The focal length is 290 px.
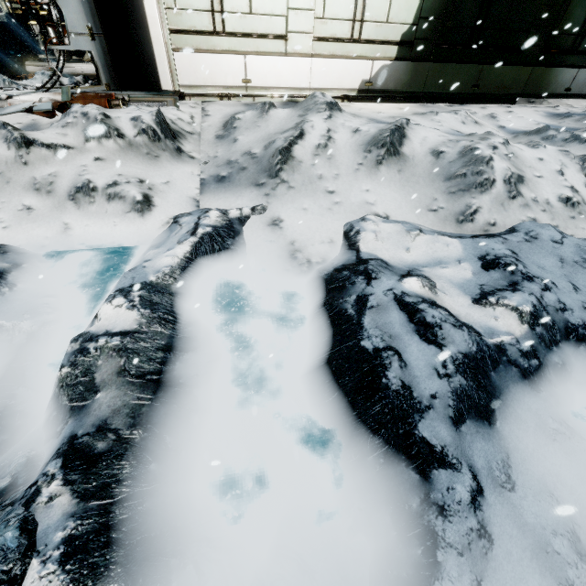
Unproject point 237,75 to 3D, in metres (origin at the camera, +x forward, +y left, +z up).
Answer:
(7.97, 1.51, 5.92)

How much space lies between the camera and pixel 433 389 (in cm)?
253

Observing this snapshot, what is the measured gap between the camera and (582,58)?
30.7 ft

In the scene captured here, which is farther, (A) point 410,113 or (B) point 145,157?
(A) point 410,113

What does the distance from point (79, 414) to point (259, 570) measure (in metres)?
1.85

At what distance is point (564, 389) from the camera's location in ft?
9.89

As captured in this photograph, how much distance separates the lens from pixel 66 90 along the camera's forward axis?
6.91 m

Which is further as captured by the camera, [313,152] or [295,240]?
[313,152]

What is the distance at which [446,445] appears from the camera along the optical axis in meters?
2.31

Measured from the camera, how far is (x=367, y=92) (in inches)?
348

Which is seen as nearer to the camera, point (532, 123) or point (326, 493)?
point (326, 493)

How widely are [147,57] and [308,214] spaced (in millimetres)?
6613

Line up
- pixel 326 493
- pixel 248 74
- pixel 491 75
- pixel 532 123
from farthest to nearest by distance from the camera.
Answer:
pixel 491 75 → pixel 532 123 → pixel 248 74 → pixel 326 493

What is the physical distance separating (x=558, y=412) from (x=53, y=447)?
14.7 ft

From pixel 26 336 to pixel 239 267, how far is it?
2546 mm

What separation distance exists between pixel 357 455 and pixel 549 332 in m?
2.63

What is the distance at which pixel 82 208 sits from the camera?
4.75 metres

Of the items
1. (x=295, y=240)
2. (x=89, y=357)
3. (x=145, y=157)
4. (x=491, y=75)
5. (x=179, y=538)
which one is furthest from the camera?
(x=491, y=75)

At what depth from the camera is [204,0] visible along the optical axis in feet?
22.7

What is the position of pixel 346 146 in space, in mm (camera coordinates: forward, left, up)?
(6086, -1113, 3033)

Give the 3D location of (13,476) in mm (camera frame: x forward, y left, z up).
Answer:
(2158, 2060, -1352)

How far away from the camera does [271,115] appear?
6738mm

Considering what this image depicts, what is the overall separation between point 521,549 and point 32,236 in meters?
6.57
